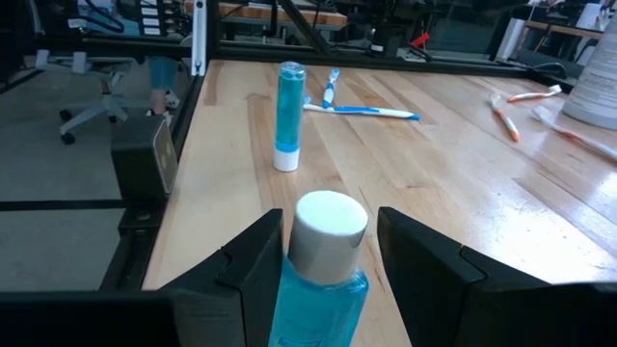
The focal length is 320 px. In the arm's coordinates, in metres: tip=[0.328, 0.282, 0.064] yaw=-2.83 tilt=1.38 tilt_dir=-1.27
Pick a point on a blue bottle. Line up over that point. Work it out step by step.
Blue bottle: at (326, 260)
Spot straight below the gripper: (337, 223)
Error right in the image ~ -0.005 m
Error up in the image ~ -0.021 m
Image right, in the arm's axes = (cos(yaw), sin(yaw)) = (cos(-2.83), sin(-2.83)) = (-0.952, -0.307)
Image up, in the arm's axes = (-sin(yaw), cos(yaw)) = (0.307, -0.952)
Move = error right * image right + error up * image up = -0.005 * (-0.952, -0.307) + (-0.021) * (0.307, -0.952) = (-0.002, 0.022) m
New position = tip + move = (0.328, 0.282) + (-0.002, 0.022) = (0.326, 0.304) m
Length of the move = sqrt((-0.002)**2 + 0.022**2) = 0.022 m
Lined up before the move (within 0.02 m)? 0.022 >= 0.02, so no
